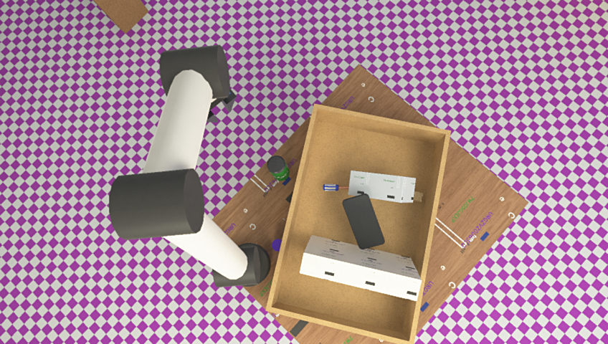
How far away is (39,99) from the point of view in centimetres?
208.1

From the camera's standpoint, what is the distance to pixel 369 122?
124.3cm

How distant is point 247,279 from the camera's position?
1.047 m

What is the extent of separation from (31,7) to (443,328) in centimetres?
256.6

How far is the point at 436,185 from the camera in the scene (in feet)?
3.833

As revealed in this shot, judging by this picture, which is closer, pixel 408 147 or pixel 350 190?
pixel 350 190

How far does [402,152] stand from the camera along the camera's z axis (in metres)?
1.302

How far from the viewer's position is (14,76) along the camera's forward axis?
211.3 cm

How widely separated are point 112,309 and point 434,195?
59.52 inches

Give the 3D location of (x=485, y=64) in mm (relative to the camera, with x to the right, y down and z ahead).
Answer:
(859, -512, 1978)

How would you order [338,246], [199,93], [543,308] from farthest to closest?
[543,308], [338,246], [199,93]

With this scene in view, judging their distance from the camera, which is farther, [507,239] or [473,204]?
[507,239]

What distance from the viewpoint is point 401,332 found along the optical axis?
1.202 meters

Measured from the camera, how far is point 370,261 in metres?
1.101

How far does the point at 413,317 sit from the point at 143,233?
0.789 m

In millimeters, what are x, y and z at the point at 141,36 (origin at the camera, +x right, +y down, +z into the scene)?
(-823, -685, 2112)

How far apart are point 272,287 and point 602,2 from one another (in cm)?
208.1

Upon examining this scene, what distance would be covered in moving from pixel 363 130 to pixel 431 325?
97.4cm

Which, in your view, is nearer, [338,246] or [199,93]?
[199,93]

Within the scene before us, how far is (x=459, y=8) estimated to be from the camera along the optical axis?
2039 mm

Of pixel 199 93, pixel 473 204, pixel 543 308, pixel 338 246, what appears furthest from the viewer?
pixel 543 308

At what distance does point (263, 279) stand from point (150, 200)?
0.718 meters

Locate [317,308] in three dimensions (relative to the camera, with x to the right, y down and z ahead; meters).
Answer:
(0.039, 0.403, 1.231)
